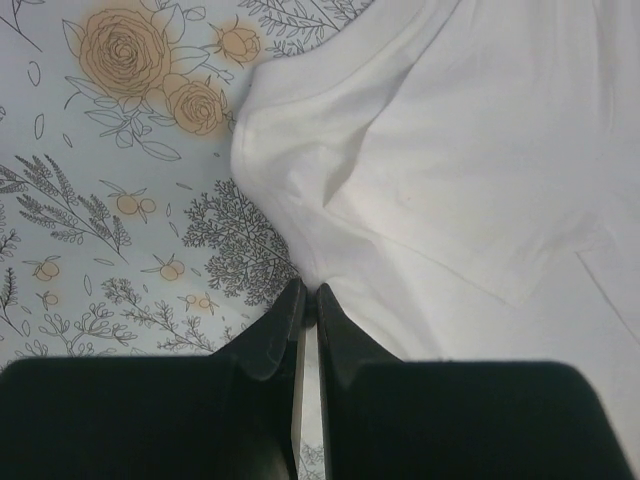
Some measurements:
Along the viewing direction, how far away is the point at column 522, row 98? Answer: Close to 24.0cm.
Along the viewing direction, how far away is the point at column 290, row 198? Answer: Close to 22.1cm.
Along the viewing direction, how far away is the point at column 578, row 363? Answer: Close to 35.3cm.
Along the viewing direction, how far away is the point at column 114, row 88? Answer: Close to 19.5cm.
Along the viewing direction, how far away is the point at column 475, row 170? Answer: Close to 24.9cm.
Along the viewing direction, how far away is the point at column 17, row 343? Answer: Close to 23.8cm.
